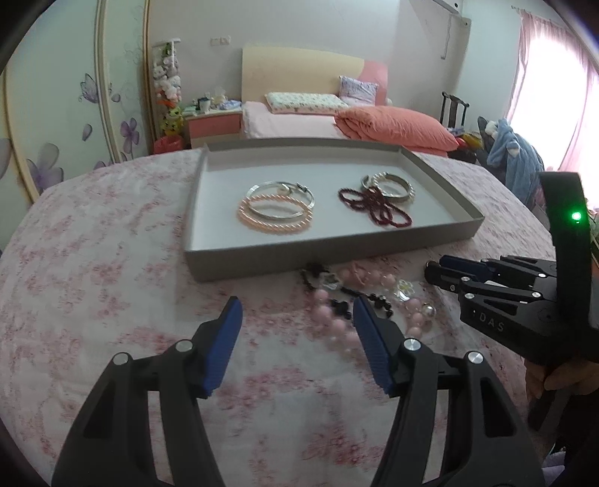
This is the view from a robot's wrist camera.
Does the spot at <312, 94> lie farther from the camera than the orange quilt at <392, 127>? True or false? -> true
